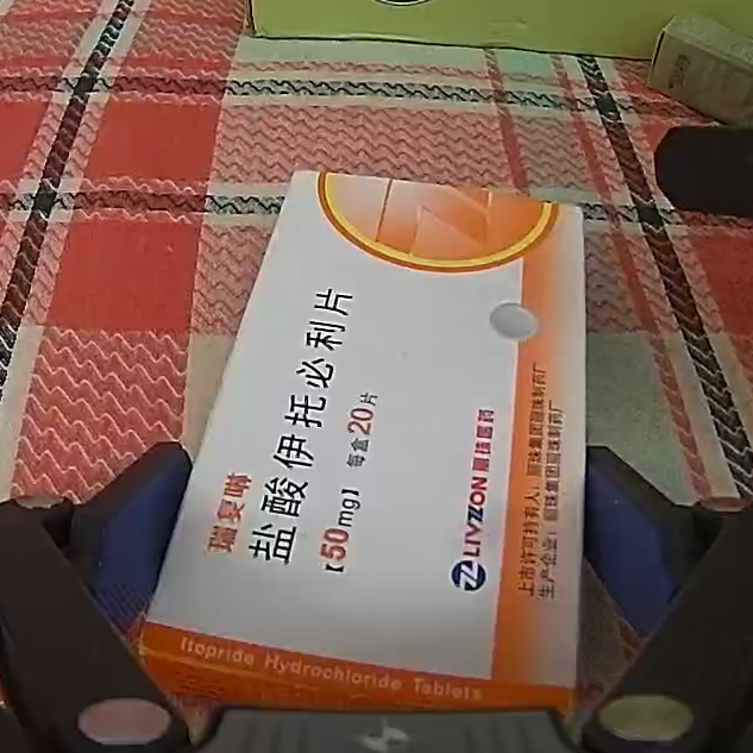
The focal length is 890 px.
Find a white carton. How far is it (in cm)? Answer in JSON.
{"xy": [378, 525], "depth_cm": 12.9}
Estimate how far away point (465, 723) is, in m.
0.061
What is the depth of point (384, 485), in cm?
13.5
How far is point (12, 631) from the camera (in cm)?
7.1
